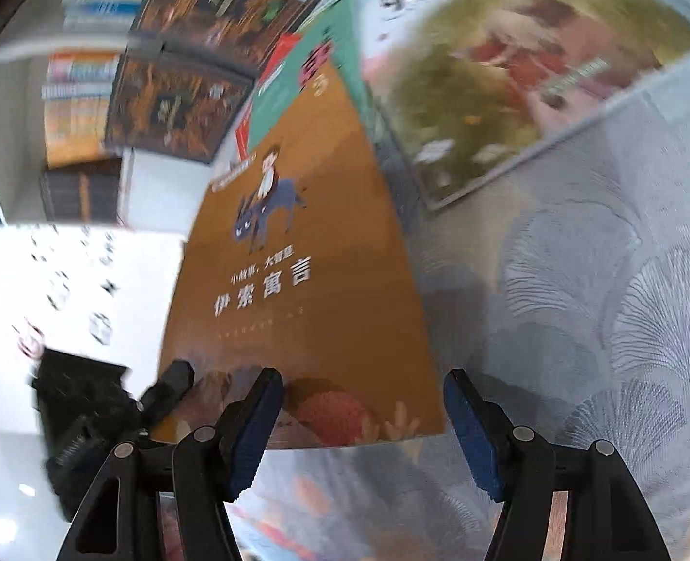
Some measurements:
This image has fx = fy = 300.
distance from camera to point <217, 105> = 0.398 m
measured depth of point <125, 234> = 1.591 m
point <156, 420> to point <211, 162> straight line = 0.502 m
